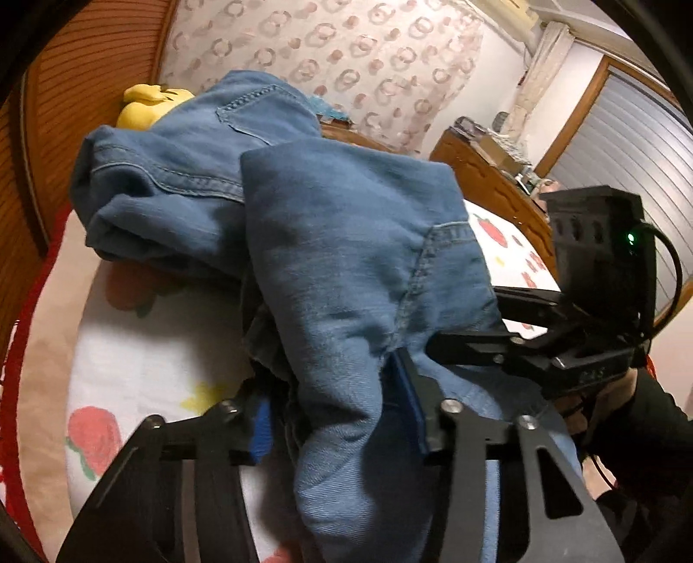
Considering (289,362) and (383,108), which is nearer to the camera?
(289,362)

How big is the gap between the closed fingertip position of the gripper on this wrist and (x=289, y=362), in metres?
0.047

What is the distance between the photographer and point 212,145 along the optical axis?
11.9cm

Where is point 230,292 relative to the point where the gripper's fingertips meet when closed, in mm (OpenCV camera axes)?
(-57, -34, 5)

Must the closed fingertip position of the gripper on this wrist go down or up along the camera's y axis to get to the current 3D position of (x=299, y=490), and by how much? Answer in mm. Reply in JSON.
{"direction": "down", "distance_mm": 30}

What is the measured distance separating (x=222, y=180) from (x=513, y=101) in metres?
2.415

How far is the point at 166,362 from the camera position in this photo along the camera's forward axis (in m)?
0.100

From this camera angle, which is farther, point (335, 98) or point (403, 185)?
point (335, 98)

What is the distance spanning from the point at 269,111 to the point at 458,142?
76.57 inches

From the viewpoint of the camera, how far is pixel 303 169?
88 millimetres

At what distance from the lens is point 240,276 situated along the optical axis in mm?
113

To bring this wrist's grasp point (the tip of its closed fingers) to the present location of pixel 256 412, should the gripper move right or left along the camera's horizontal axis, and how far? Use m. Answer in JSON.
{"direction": "left", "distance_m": 0.026}

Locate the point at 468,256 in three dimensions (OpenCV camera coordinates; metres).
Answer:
(0.063, -0.017, 0.119)

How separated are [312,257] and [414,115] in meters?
2.049

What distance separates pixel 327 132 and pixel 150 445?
1.245 m

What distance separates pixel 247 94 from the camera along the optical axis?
0.186m

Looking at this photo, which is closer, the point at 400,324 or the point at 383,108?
the point at 400,324

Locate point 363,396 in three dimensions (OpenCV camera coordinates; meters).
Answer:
(0.008, 0.033, 0.080)

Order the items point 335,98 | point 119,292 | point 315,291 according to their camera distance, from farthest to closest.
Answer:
point 335,98 > point 119,292 > point 315,291

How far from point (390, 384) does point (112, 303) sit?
0.452 ft

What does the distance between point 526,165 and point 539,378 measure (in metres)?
1.946

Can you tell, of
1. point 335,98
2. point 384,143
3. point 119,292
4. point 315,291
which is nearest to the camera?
point 315,291

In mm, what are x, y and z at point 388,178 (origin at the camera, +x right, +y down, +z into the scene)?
(21, -47, 105)

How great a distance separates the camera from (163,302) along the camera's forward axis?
11.5 cm

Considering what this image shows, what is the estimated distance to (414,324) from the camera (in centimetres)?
11.0

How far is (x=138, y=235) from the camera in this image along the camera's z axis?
0.088 meters

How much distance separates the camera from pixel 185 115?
0.140 meters
